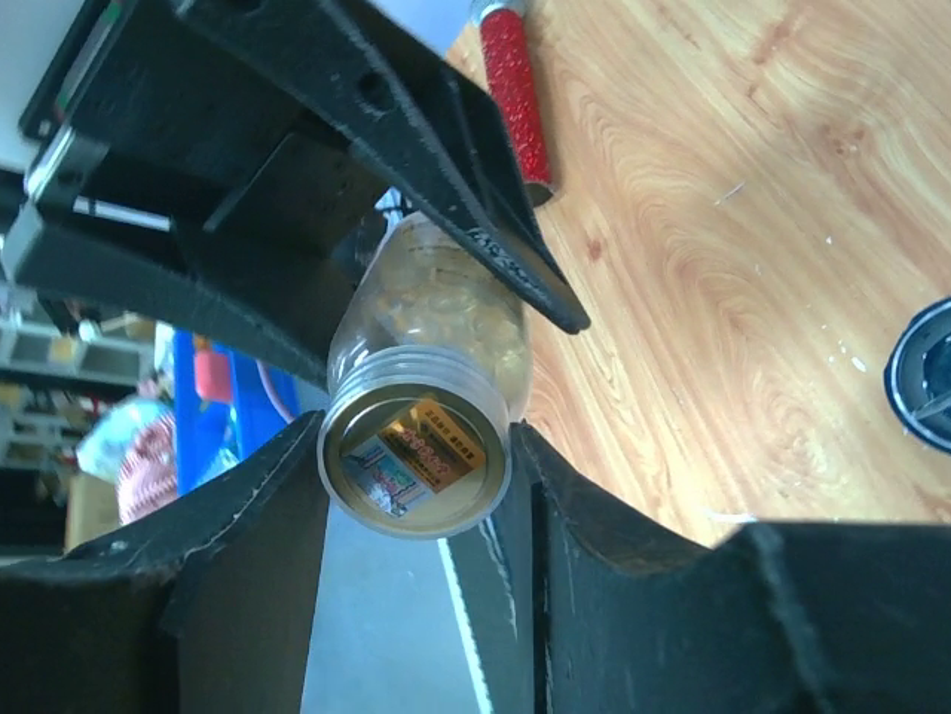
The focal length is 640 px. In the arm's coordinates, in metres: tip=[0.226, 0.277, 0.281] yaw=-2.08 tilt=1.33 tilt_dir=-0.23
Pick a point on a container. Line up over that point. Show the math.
Container: pixel (430, 357)
Where the gripper would land: (844, 501)
Gap right in the image ≈ 0.021 m, ignoring height (the point only appears left of the landing spot because of the viewpoint)
Gap up in the image ≈ 0.009 m
Image right, in the arm's axes = (cos(yaw), sin(yaw)) = (cos(-2.08), sin(-2.08)) = (-0.487, -0.873)
Image up, in the arm's axes = (-sin(yaw), cos(yaw)) = (0.873, -0.487)
Move = gap right × image right + gap up × image up = 0.021 × (-0.487, -0.873) + 0.009 × (0.873, -0.487) = (-0.002, -0.023) m
Goal = tip + move = (0.226, 0.277) + (-0.002, -0.023) = (0.224, 0.254) m
Distance to move = √((-0.002)² + (-0.023)²) = 0.023 m
Already lined up (within 0.02 m)? 0.023 ≥ 0.02, so no
